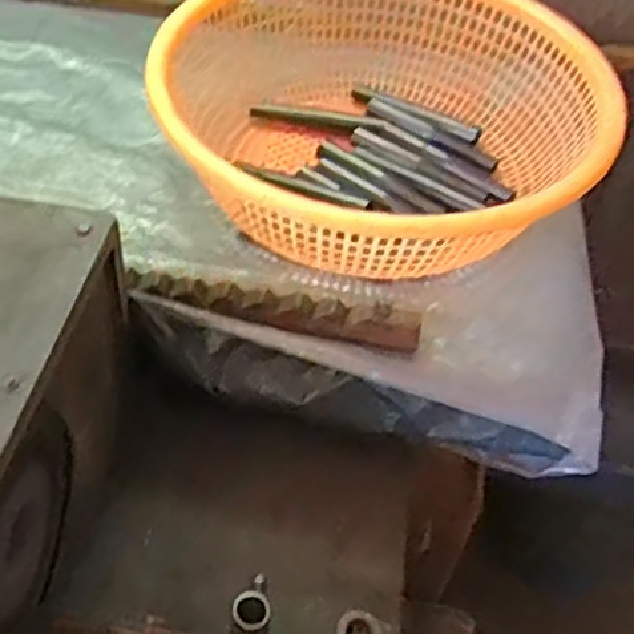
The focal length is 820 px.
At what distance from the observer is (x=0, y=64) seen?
86.6cm

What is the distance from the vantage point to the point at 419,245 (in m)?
0.634

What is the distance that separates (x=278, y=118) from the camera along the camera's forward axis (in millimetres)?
840

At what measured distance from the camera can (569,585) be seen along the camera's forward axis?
1501 millimetres

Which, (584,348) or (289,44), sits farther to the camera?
(289,44)

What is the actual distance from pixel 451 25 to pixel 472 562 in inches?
40.18

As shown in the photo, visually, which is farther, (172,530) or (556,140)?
(556,140)

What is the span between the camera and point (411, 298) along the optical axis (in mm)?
715

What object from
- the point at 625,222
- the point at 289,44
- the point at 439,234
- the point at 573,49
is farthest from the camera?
the point at 625,222

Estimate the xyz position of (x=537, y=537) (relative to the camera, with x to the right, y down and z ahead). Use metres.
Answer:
(0.382, 0.386, 1.473)

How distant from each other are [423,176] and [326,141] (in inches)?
4.02

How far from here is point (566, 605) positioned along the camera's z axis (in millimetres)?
1502

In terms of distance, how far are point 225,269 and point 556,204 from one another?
27.8cm

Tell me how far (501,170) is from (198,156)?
0.351 meters

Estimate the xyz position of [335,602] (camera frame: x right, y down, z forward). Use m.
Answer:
(0.014, 0.230, 0.665)

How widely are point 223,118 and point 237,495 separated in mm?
372

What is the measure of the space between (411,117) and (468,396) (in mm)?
334

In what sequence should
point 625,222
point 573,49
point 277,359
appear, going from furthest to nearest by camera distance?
point 625,222, point 573,49, point 277,359

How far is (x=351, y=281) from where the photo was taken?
71.1 cm

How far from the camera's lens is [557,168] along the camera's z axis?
772 mm

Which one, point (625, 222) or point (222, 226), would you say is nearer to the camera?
point (222, 226)

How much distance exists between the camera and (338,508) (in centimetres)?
68.0

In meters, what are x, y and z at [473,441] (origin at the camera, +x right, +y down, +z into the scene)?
(0.125, 0.100, 0.672)
